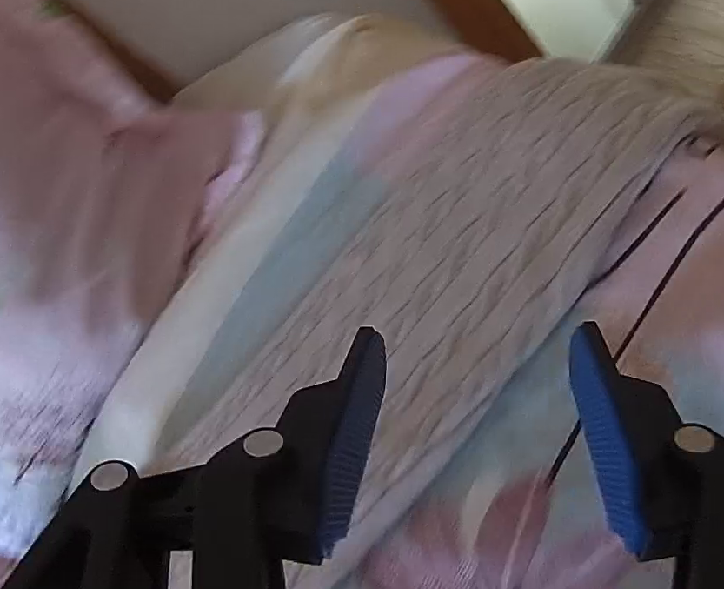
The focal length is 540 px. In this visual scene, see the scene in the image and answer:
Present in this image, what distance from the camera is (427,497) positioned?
0.476 feet

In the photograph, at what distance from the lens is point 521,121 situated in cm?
17.1

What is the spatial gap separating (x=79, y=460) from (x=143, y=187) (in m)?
0.198

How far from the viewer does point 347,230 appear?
0.689 feet

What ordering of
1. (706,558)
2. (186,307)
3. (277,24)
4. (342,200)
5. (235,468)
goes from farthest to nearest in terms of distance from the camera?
(277,24) > (186,307) > (342,200) > (235,468) > (706,558)

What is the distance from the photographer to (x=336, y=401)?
0.320 ft

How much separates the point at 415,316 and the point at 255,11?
11.92 inches

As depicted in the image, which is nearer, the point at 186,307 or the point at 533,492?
the point at 533,492

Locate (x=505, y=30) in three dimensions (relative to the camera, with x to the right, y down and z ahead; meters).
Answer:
(0.130, -0.249, 0.449)

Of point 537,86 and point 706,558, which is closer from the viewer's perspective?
point 706,558

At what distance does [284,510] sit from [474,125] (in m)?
0.154

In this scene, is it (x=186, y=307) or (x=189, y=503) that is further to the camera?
(x=186, y=307)

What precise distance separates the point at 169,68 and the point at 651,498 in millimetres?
390

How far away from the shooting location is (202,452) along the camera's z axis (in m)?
0.229

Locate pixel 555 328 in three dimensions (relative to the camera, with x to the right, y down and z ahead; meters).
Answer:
(0.052, 0.010, 0.139)

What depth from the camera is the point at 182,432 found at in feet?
0.816

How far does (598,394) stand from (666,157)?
8.2cm

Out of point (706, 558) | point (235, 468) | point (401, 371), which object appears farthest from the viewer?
point (401, 371)

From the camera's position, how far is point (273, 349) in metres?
0.217

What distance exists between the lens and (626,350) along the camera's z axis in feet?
0.398

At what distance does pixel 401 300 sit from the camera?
176mm

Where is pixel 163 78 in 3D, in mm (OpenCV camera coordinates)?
(-151, -147, 349)

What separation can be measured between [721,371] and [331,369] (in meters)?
0.127
